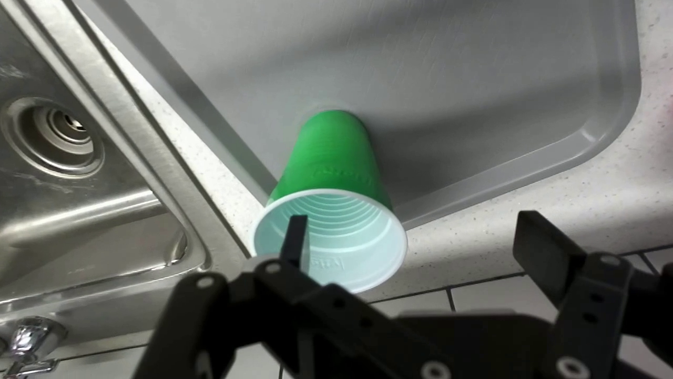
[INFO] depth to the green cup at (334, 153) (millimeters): 238
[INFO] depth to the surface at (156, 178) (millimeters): 348
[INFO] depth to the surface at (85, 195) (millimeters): 516
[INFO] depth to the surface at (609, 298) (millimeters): 88
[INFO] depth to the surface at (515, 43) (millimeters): 270
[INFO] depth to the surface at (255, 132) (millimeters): 314
